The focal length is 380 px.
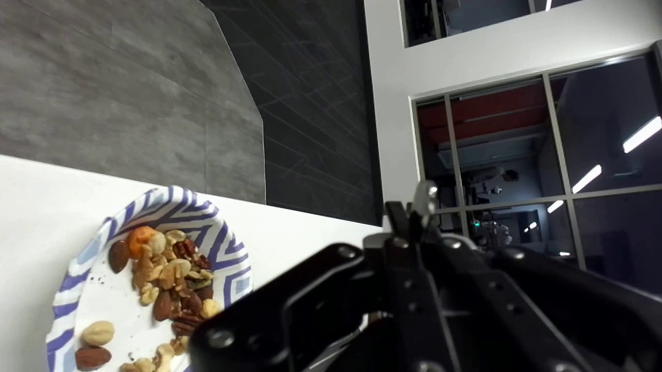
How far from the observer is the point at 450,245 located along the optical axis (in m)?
0.126

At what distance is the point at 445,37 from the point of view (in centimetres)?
409.4

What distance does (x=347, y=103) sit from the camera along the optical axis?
3471mm

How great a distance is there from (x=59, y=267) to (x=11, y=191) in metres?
0.046

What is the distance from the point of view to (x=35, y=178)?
0.653 ft

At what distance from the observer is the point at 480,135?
3942 millimetres

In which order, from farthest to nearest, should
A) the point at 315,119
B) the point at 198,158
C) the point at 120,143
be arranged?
the point at 315,119
the point at 198,158
the point at 120,143

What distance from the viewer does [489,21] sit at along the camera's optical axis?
3974 millimetres

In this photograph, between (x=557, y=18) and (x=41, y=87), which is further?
(x=557, y=18)

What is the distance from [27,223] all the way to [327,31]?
3305 millimetres

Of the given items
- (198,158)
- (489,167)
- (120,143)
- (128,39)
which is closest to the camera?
(120,143)

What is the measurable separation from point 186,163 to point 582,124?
139.35 inches

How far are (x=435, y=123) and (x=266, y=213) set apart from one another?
12.797 ft

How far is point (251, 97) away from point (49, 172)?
187.7cm

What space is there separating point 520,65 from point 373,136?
150.0 cm

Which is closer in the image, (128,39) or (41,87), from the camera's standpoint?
(41,87)

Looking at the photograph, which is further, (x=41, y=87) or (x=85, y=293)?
(x=41, y=87)

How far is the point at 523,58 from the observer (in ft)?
11.368

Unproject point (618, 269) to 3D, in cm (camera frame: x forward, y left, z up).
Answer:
(326.4, -244.6, -70.6)

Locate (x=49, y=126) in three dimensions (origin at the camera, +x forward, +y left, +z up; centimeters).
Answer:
(103.9, 77.8, 16.7)

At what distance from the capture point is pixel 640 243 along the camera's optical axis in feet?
10.563

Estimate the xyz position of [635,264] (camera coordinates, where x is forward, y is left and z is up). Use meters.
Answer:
(3.220, -2.553, -0.657)

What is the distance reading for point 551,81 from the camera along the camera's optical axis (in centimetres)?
357.6
